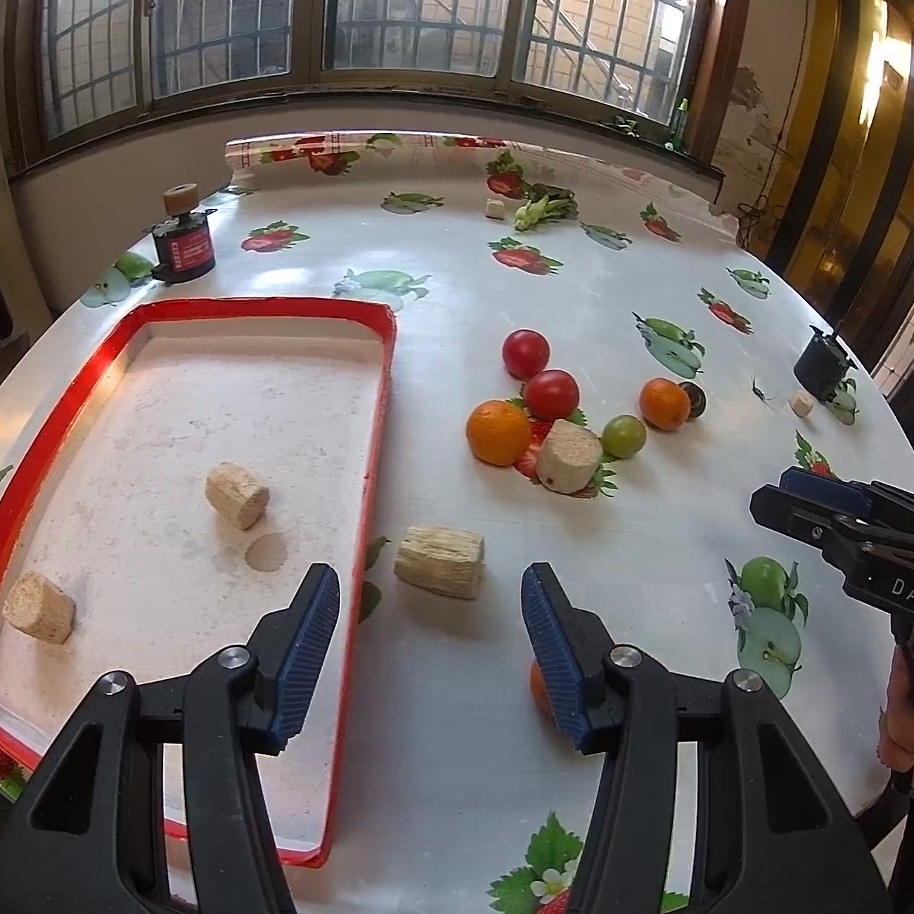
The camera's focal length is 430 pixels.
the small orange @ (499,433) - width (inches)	1.4
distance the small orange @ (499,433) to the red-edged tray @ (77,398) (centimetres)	26.4
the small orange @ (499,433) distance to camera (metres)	0.218
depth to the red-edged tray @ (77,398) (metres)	0.210
